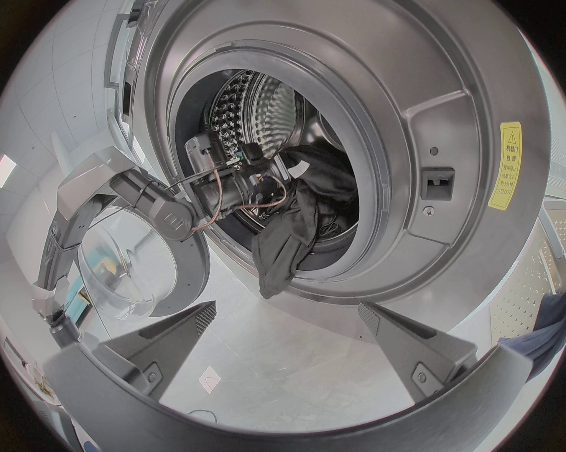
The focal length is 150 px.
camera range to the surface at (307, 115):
0.317 m
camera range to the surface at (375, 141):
0.076 m
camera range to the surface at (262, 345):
0.423 m
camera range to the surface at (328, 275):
0.200 m
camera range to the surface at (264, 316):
0.516 m
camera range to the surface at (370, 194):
0.099 m
